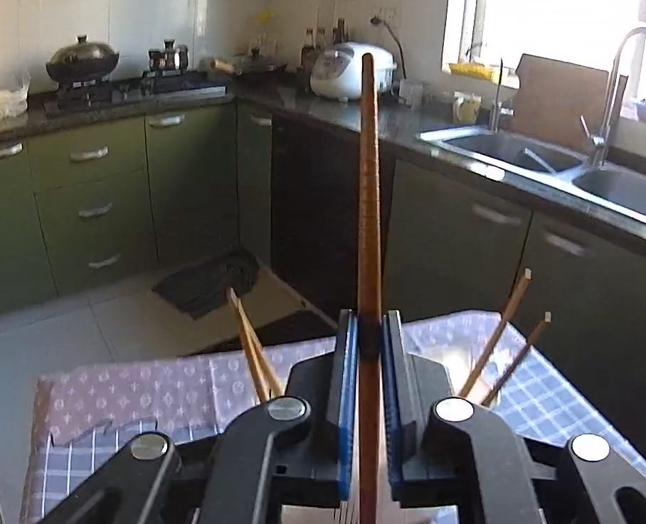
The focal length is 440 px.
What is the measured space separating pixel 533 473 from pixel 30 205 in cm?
171.6

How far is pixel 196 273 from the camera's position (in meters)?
1.938

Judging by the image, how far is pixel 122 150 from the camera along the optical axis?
1.491 metres

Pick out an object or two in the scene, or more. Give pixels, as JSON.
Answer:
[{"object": "reddish chopstick", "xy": [368, 249]}]

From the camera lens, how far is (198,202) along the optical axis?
71.39 inches

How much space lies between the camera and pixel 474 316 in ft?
1.929

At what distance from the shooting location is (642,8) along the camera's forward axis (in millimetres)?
918

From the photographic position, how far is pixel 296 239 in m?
1.632

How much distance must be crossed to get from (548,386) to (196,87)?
5.656 ft

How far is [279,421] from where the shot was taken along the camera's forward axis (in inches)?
3.19

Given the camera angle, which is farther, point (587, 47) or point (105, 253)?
point (105, 253)

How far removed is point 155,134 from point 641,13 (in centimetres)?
177.4

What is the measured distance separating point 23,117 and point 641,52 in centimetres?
216.7

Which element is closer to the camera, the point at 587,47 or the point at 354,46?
the point at 587,47

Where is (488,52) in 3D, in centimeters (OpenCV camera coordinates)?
(61.7, -78.8, 143.3)

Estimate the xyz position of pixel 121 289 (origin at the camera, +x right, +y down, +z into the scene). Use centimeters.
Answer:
(-88.4, 13.6, 177.5)

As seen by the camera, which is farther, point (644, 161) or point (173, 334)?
point (173, 334)

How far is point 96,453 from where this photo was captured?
0.365 metres
